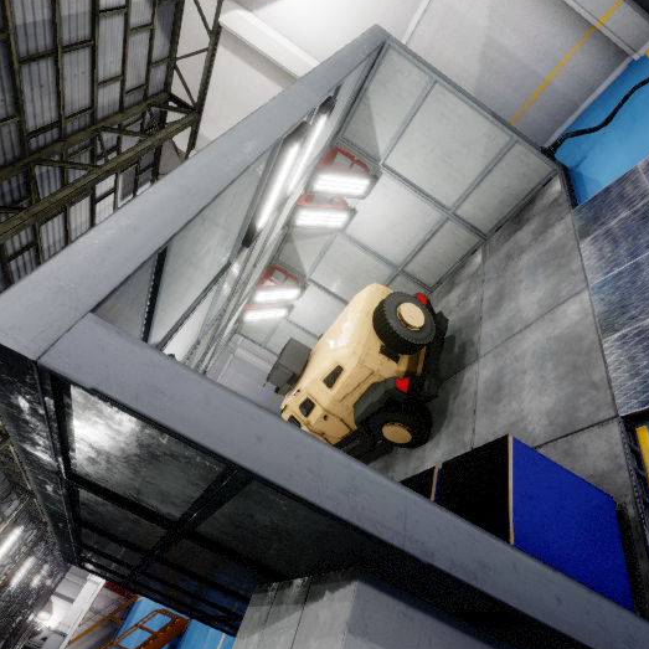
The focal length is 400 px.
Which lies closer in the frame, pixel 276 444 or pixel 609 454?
pixel 276 444

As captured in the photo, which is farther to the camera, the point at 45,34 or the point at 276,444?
the point at 45,34

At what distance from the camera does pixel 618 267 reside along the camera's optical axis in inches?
186

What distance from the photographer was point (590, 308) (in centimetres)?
472

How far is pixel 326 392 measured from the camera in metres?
6.93

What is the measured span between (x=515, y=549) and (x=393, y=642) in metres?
0.88

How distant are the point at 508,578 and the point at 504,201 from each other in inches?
304

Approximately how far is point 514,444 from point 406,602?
52.9 inches

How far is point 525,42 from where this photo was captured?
797 cm

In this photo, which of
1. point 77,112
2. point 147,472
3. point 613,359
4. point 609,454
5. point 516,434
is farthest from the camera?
point 77,112

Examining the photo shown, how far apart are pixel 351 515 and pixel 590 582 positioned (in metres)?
1.85

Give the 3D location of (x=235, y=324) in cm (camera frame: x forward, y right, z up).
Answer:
(1192, -265, 0)

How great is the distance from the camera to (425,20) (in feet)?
27.1

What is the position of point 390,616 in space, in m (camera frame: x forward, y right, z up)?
(2.30, 0.38, -1.70)

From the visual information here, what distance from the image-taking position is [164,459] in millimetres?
2345

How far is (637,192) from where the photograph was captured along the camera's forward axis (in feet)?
17.1

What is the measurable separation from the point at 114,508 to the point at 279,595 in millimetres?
1709

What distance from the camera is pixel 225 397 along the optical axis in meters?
2.08

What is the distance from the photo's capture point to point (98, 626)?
43.9 metres

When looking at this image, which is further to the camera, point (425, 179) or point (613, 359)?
point (425, 179)

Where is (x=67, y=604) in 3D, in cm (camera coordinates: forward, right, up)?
(4363, -2758, -3017)

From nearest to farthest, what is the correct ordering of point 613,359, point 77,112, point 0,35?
point 613,359, point 0,35, point 77,112

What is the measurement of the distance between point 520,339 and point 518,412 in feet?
4.11
